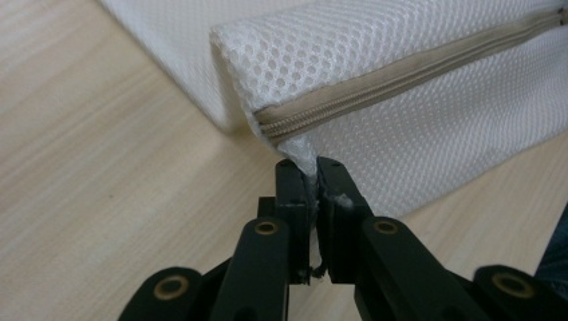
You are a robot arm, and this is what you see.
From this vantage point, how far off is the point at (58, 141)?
That's 138 millimetres.
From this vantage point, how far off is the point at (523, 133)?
That's 185 millimetres.
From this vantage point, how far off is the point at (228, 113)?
That's 154 millimetres.
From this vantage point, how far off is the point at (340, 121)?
That's 123 millimetres.
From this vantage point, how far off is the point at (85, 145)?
That's 139 millimetres.
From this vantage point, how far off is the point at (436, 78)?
That's 151 millimetres.
